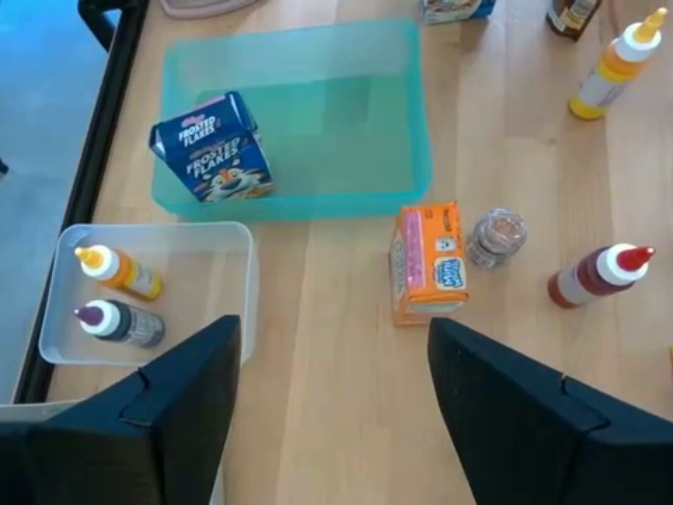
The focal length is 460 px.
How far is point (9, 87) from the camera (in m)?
1.657
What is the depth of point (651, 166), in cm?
42.7
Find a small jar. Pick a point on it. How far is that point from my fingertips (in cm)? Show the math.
Where the fingertips would meet: at (333, 336), depth ≈ 11.0 cm
Small jar: at (498, 237), depth ≈ 37.2 cm
Forward = object depth - fingertip depth = 37.2 - 11.0 = 26.2 cm
Right of the fingertips ≈ 16.0 cm
Down from the fingertips ≈ -3.5 cm
Total distance = sqrt(forward^2 + right^2 + down^2) = sqrt(26.2^2 + 16.0^2 + (-3.5)^2) = 30.9 cm
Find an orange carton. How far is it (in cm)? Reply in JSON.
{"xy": [429, 286], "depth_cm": 30.2}
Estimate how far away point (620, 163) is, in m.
0.432
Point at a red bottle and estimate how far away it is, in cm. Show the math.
Pixel: (610, 271)
Edge pixels: (594, 252), (609, 294)
Size in pixels = sqrt((609 - 594)^2 + (294 - 252)^2) = 45 px
Real size ≈ 3.4 cm
Distance from the camera = focal length * real size / size in pixels = 460 * 3.4 / 45 = 34.8 cm
